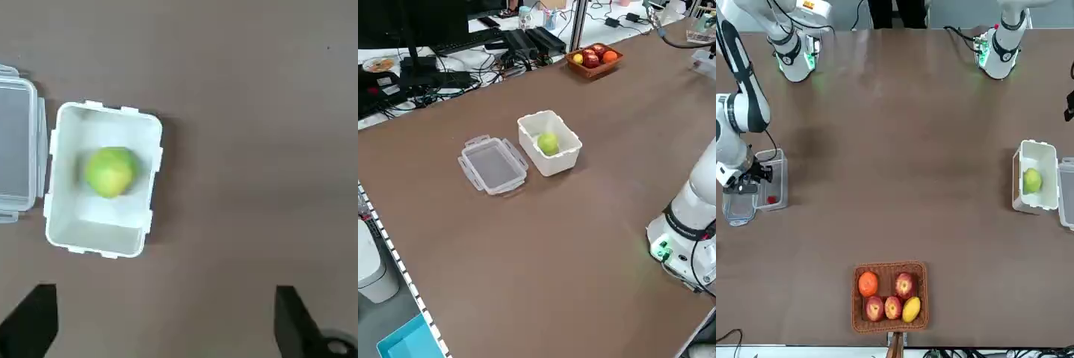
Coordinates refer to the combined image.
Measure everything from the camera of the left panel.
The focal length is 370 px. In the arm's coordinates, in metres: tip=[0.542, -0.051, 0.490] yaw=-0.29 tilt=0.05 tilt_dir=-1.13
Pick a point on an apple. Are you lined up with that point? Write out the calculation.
Apple: at (111, 173)
Going straight down, the gripper lands at: (178, 154)
Offset right in the picture ≈ -0.103 m
Offset up in the picture ≈ -0.021 m
Picture right, in the arm's axes = (cos(yaw), sin(yaw)) = (cos(-0.29), sin(-0.29)) = (0.958, -0.286)
Picture up, in the arm's axes = (-sin(yaw), cos(yaw)) = (0.286, 0.958)
Move = offset right * picture right + offset up * picture up = -0.103 * (0.958, -0.286) + (-0.021) * (0.286, 0.958) = (-0.105, 0.009) m
New position = tip + move = (0.542, -0.051) + (-0.105, 0.009) = (0.437, -0.042) m
Length of the move = sqrt((-0.105)^2 + 0.009^2) = 0.105 m
Lined up (within 0.02 m)? 0.105 >= 0.02, so no
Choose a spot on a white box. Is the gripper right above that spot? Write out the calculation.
White box: at (102, 248)
Going straight down, the gripper lands at: (178, 154)
Offset right in the picture ≈ -0.116 m
Offset up in the picture ≈ -0.135 m
Picture right, in the arm's axes = (cos(yaw), sin(yaw)) = (cos(-0.29), sin(-0.29)) = (0.958, -0.286)
Picture up, in the arm's axes = (-sin(yaw), cos(yaw)) = (0.286, 0.958)
Move = offset right * picture right + offset up * picture up = -0.116 * (0.958, -0.286) + (-0.135) * (0.286, 0.958) = (-0.150, -0.096) m
New position = tip + move = (0.542, -0.051) + (-0.150, -0.096) = (0.392, -0.147) m
Length of the move = sqrt((-0.150)^2 + (-0.096)^2) = 0.178 m
Lined up (within 0.02 m)? 0.178 >= 0.02, so no
